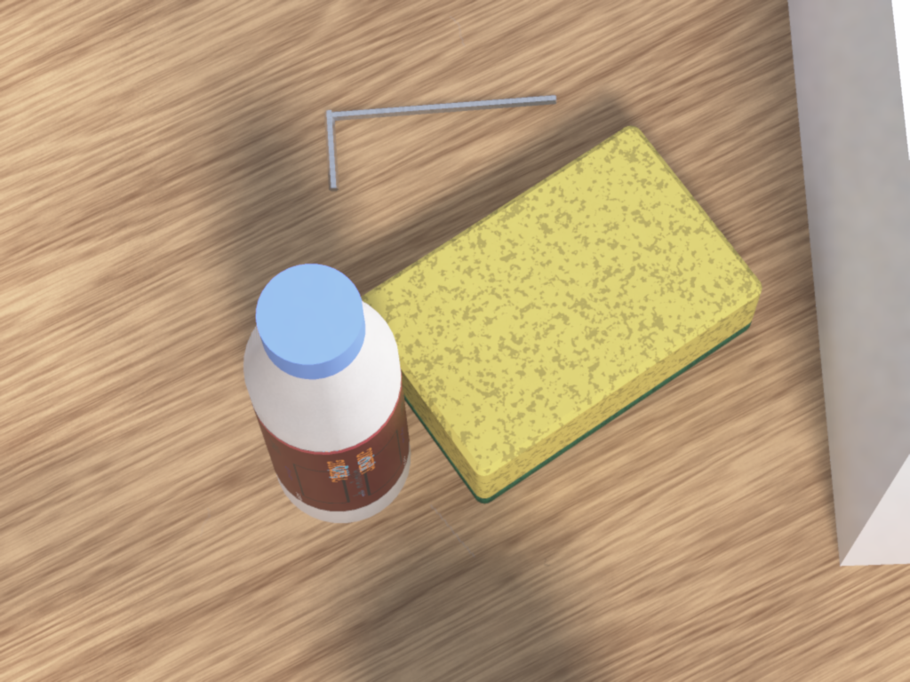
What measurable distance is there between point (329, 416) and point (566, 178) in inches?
5.75

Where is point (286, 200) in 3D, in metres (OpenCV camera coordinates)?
(-0.060, -0.050, 0.775)

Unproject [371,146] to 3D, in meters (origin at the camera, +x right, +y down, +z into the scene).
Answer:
(-0.030, -0.070, 0.781)

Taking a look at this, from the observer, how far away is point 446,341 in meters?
0.716

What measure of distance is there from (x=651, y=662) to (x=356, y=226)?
184 mm

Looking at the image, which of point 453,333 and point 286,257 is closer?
point 453,333

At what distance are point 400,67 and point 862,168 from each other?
0.654 feet

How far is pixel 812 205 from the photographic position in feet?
2.485

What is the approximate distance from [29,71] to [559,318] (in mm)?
222

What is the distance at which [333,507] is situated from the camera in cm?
71.6

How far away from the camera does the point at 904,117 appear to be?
596 mm

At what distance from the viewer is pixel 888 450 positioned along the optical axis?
63.5 cm

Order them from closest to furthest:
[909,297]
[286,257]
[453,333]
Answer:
1. [909,297]
2. [453,333]
3. [286,257]

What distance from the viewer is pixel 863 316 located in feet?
2.191

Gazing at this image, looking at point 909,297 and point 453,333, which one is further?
point 453,333

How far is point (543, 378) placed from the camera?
711 millimetres

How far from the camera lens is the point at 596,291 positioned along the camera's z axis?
721 mm
